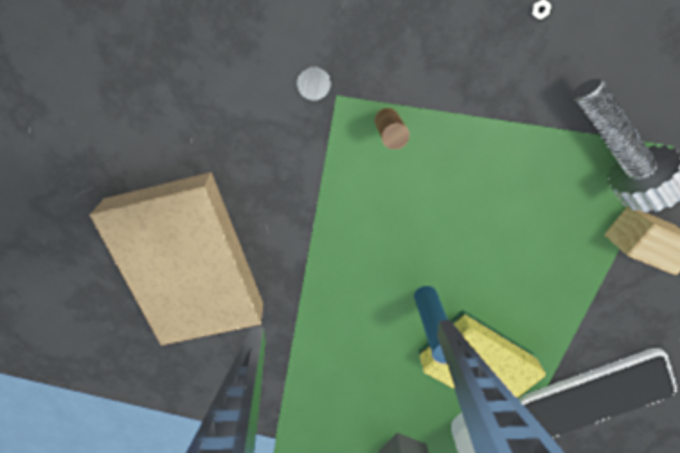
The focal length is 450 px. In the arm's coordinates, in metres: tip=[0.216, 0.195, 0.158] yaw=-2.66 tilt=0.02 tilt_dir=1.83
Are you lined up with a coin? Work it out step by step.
Coin: pixel (313, 83)
Where the gripper would land: (326, 120)
Offset right in the image ~ -0.009 m
Offset up in the image ~ 0.028 m
Image right, in the arm's axes = (cos(yaw), sin(yaw)) = (cos(-2.66), sin(-2.66)) = (-0.886, -0.463)
Image up, in the arm's axes = (-sin(yaw), cos(yaw)) = (0.463, -0.886)
Move = offset right * image right + offset up * image up = -0.009 * (-0.886, -0.463) + 0.028 * (0.463, -0.886) = (0.021, -0.021) m
Target = tip + move = (0.216, 0.195) + (0.021, -0.021) = (0.237, 0.174) m
Distance to move = sqrt(0.021**2 + (-0.021)**2) = 0.030 m
Lined up (within 0.02 m)? 0.030 >= 0.02, so no
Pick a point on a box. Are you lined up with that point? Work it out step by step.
Box: pixel (180, 257)
Where the gripper would land: (326, 120)
Offset right in the image ~ -0.116 m
Offset up in the image ~ -0.099 m
Image right, in the arm's axes = (cos(yaw), sin(yaw)) = (cos(-2.66), sin(-2.66)) = (-0.886, -0.463)
Image up, in the arm's axes = (-sin(yaw), cos(yaw)) = (0.463, -0.886)
Move = offset right * image right + offset up * image up = -0.116 * (-0.886, -0.463) + (-0.099) * (0.463, -0.886) = (0.057, 0.141) m
Target = tip + move = (0.216, 0.195) + (0.057, 0.141) = (0.273, 0.336) m
Distance to move = sqrt(0.057**2 + 0.141**2) = 0.152 m
Lined up (within 0.02 m)? 0.152 >= 0.02, so no
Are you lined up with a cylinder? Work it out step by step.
Cylinder: pixel (391, 128)
Where the gripper would land: (326, 120)
Offset right in the image ~ 0.041 m
Offset up in the image ~ 0.006 m
Image right, in the arm's axes = (cos(yaw), sin(yaw)) = (cos(-2.66), sin(-2.66)) = (-0.886, -0.463)
Image up, in the arm's axes = (-sin(yaw), cos(yaw)) = (0.463, -0.886)
Move = offset right * image right + offset up * image up = 0.041 * (-0.886, -0.463) + 0.006 * (0.463, -0.886) = (-0.034, -0.024) m
Target = tip + move = (0.216, 0.195) + (-0.034, -0.024) = (0.182, 0.171) m
Distance to move = sqrt((-0.034)**2 + (-0.024)**2) = 0.042 m
Lined up (within 0.02 m)? 0.042 >= 0.02, so no
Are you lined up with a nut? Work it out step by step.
Nut: pixel (544, 11)
Where the gripper would land: (326, 120)
Offset right in the image ~ 0.146 m
Offset up in the image ~ 0.072 m
Image right, in the arm's axes = (cos(yaw), sin(yaw)) = (cos(-2.66), sin(-2.66)) = (-0.886, -0.463)
Image up, in the arm's axes = (-sin(yaw), cos(yaw)) = (0.463, -0.886)
Move = offset right * image right + offset up * image up = 0.146 * (-0.886, -0.463) + 0.072 * (0.463, -0.886) = (-0.096, -0.131) m
Target = tip + move = (0.216, 0.195) + (-0.096, -0.131) = (0.120, 0.064) m
Distance to move = sqrt((-0.096)**2 + (-0.131)**2) = 0.162 m
Lined up (within 0.02 m)? 0.162 >= 0.02, so no
